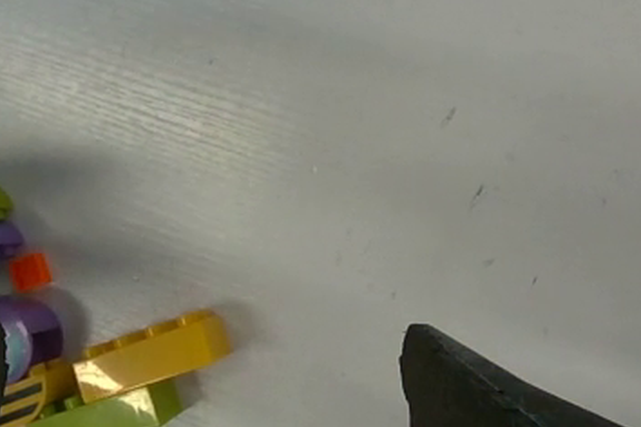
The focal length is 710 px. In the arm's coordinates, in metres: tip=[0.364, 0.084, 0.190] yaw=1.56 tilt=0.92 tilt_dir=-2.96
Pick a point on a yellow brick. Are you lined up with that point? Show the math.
Yellow brick: pixel (172, 348)
Where the gripper would land if it went straight down: (316, 297)
Offset right in the image ≈ -0.058 m
Offset up in the image ≈ -0.021 m
Image right, in the arm's axes = (cos(yaw), sin(yaw)) = (cos(1.56), sin(1.56)) = (0.011, 1.000)
Image up, in the arm's axes = (-sin(yaw), cos(yaw)) = (-1.000, 0.011)
Move = offset right × image right + offset up × image up = -0.058 × (0.011, 1.000) + (-0.021) × (-1.000, 0.011) = (0.020, -0.058) m
New position = tip + move = (0.364, 0.084) + (0.020, -0.058) = (0.384, 0.026) m
Length of the move = √(0.020² + (-0.058)²) = 0.061 m
Lined up (within 0.02 m)? 0.061 ≥ 0.02, so no
